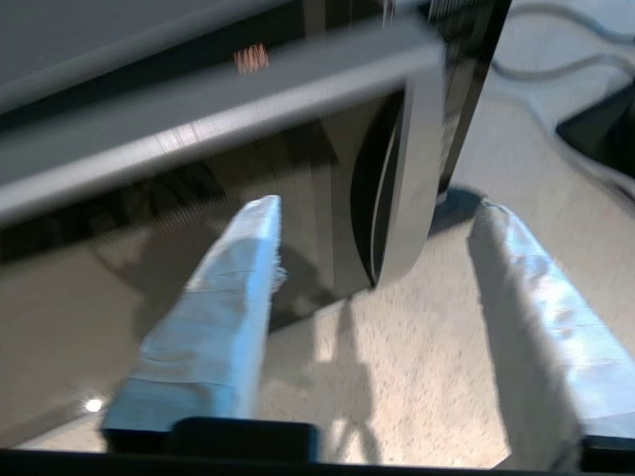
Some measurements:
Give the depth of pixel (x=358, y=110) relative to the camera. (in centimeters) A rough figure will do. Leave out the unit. 20
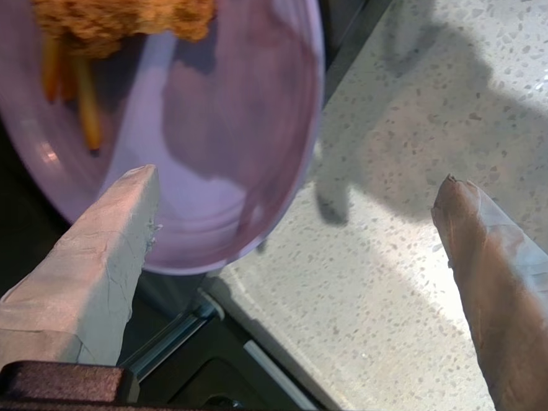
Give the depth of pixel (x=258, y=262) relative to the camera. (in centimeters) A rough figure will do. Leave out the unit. 28
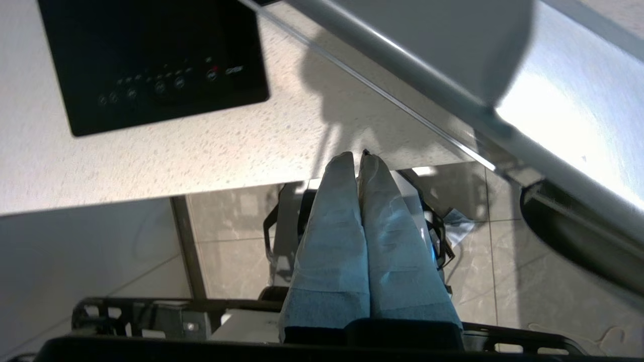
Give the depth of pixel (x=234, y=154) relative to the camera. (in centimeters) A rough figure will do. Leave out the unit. 41
